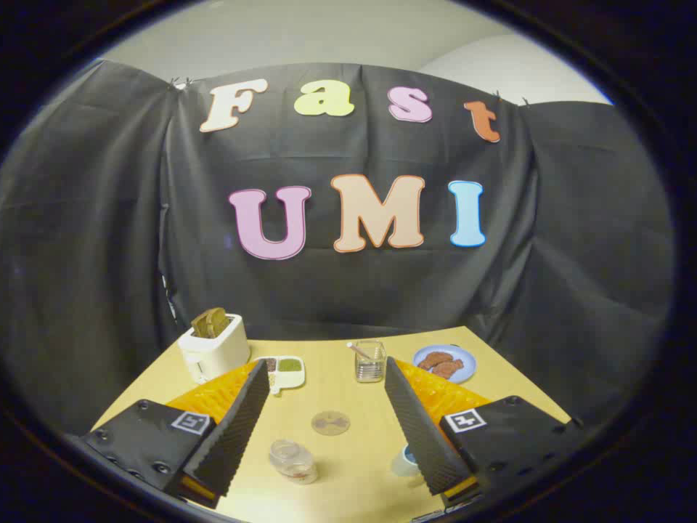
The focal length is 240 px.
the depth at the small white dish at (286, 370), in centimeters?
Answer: 56.1 cm
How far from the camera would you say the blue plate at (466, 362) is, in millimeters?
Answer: 567 mm
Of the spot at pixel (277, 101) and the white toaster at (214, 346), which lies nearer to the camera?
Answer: The white toaster at (214, 346)
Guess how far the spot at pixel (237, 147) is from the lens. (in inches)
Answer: 28.1 in
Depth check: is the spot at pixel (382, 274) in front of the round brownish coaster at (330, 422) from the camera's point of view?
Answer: No
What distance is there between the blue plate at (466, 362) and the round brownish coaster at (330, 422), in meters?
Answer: 0.421 m
